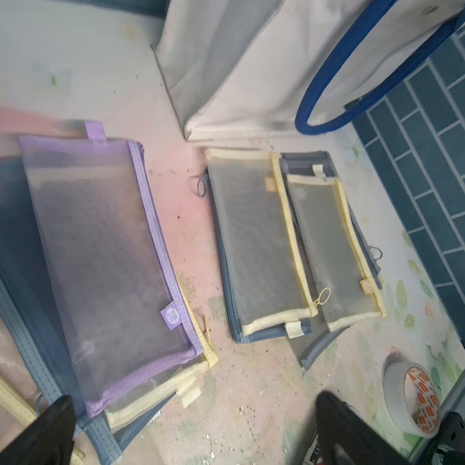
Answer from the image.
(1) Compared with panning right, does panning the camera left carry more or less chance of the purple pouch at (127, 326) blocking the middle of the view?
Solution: More.
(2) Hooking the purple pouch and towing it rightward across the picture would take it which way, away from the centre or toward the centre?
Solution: Toward the centre.
